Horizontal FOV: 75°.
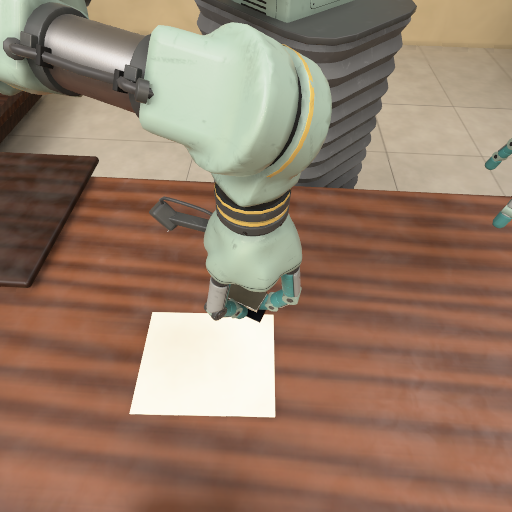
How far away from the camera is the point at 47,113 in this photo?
2.392 meters

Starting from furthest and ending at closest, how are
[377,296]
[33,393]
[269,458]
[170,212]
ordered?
[377,296] → [33,393] → [269,458] → [170,212]

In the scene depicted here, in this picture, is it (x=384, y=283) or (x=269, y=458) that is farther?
(x=384, y=283)

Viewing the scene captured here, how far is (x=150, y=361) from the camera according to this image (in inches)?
17.69

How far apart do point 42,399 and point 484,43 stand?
168.34 inches

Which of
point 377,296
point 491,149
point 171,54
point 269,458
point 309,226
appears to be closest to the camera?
point 171,54

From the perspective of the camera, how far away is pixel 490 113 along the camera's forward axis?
2.479 meters

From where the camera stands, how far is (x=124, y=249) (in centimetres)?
56.8

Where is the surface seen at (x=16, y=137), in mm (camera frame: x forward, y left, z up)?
(2211, 1588, 785)

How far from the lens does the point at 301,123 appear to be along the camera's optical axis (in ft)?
0.616

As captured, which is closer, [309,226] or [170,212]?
[170,212]

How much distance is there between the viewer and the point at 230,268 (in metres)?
0.277

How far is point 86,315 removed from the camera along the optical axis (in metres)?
0.492

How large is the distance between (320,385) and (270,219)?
281 mm

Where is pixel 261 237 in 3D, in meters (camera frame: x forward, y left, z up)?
(0.265, -0.004, 0.015)

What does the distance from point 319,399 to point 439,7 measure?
3812mm

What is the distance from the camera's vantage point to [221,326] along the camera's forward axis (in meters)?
0.482

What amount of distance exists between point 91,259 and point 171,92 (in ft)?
1.441

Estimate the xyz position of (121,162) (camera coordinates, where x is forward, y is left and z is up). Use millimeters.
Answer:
(2068, 834, 580)

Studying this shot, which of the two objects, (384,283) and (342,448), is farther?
(384,283)

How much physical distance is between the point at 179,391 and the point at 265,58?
391 millimetres

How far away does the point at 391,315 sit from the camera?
0.500 metres

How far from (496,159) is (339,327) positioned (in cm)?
39.4
